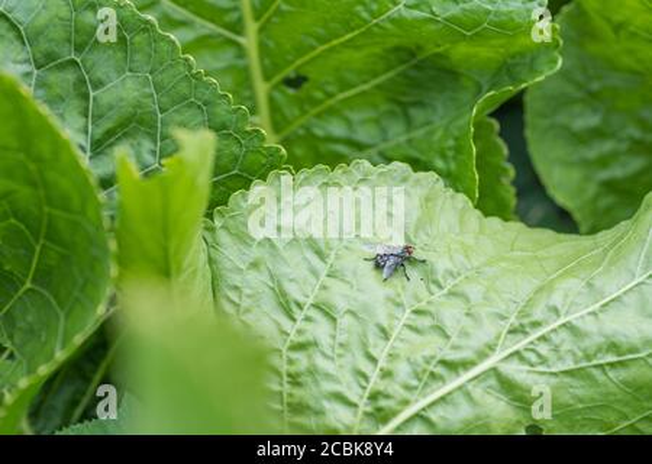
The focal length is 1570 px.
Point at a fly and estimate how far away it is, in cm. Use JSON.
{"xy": [393, 258], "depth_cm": 32.6}
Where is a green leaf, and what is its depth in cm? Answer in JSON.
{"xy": [181, 306], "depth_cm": 26.8}
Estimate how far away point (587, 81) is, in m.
0.431
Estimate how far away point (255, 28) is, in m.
0.379
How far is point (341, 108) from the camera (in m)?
0.392
